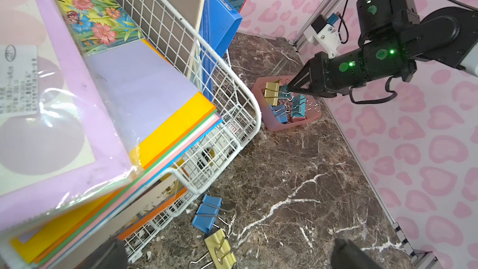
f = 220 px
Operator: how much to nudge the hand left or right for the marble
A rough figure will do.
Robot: right by 0.14m
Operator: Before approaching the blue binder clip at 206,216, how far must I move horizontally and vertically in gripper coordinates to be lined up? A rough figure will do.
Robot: left by 0.04m, down by 0.19m
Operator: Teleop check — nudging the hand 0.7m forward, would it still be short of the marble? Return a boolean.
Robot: false
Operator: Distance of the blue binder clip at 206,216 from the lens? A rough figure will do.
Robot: ~0.35m
